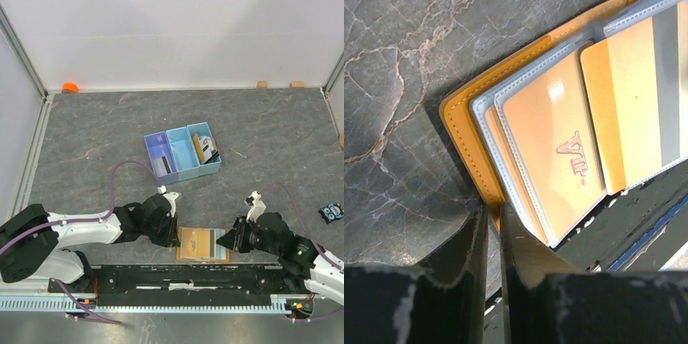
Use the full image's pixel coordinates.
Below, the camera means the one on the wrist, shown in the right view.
What is the forward (approach-axis) distance from the jaw tips to the gold card marked VIP at (x=555, y=141)?
A. 4.3 centimetres B. 2.0 centimetres
B
I need to center on the gold card marked VIP at (x=555, y=141). Shift left or right?
A. left B. right
B
